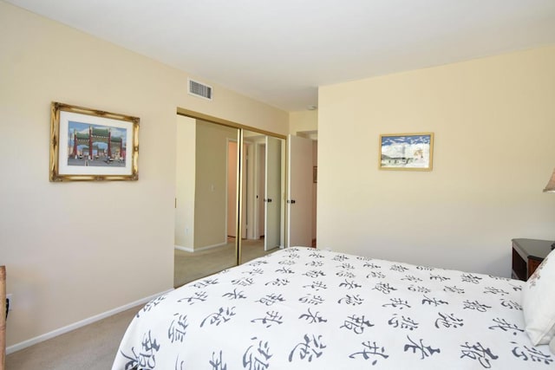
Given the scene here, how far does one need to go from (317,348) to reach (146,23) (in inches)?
101

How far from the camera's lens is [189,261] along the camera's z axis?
12.0ft

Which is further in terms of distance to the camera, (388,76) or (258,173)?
(258,173)

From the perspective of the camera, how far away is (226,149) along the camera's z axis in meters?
4.10

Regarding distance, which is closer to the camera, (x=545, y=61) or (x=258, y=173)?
(x=545, y=61)

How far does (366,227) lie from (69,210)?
302cm

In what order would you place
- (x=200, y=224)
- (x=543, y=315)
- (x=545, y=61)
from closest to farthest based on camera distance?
(x=543, y=315) < (x=545, y=61) < (x=200, y=224)

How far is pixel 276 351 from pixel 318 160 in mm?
2931

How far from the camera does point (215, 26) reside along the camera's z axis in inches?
90.9

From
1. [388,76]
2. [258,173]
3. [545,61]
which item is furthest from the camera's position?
[258,173]

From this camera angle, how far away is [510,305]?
1.41 metres

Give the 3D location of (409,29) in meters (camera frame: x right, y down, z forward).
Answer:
(1.08, -1.27, 2.32)

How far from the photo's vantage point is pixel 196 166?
12.2 feet

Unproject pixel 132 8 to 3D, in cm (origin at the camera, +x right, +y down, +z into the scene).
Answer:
(-106, -129, 207)

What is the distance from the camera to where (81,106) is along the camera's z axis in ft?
7.91

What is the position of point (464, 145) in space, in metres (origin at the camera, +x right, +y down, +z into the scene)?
(1.91, -0.41, 2.90)

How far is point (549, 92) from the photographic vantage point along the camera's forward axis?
8.45 ft

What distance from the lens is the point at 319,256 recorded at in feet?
7.66

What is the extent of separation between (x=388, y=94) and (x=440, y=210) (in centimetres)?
143

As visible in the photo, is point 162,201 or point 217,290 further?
point 162,201

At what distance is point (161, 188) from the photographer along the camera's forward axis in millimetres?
3066

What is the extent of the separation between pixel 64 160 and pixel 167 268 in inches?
59.3

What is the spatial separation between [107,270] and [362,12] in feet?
10.1
